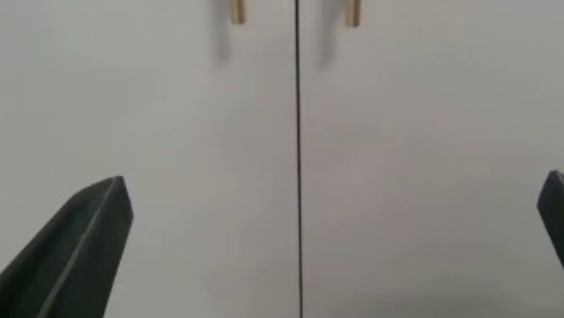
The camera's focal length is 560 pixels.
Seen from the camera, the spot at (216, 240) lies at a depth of 0.565 meters.
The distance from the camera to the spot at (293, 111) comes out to 0.458 meters.
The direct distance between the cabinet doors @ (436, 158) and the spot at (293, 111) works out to 0.133 meters.
